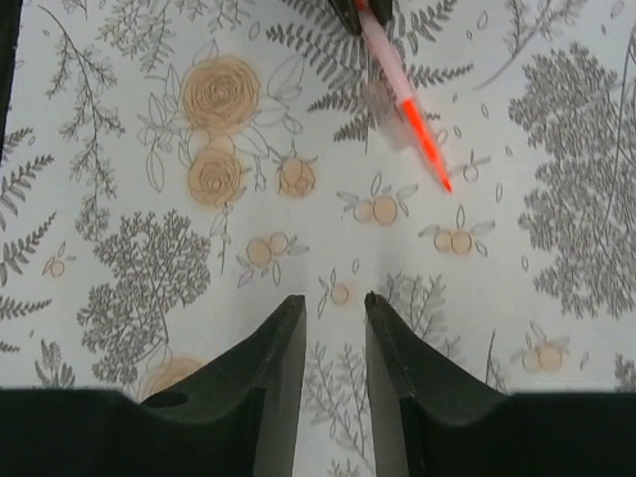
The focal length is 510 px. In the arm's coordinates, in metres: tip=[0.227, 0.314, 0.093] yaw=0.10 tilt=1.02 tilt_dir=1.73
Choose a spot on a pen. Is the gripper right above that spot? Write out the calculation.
Pen: at (409, 112)
Where the gripper would land: (354, 311)
Gap right in the picture: about 0.026 m
Gap up in the picture: about 0.087 m
Picture right, in the arm's axes = (cos(yaw), sin(yaw)) = (cos(0.10), sin(0.10)) = (0.995, 0.100)
Picture up, in the arm's axes = (-sin(yaw), cos(yaw)) = (-0.100, 0.995)
Move = gap right * picture right + gap up * picture up = 0.026 * (0.995, 0.100) + 0.087 * (-0.100, 0.995) = (0.017, 0.089) m
New position = tip + move = (0.227, 0.314) + (0.017, 0.089) = (0.244, 0.403) m
Length of the move = sqrt(0.017^2 + 0.089^2) = 0.091 m
Lined up (within 0.02 m)? 0.091 >= 0.02, so no
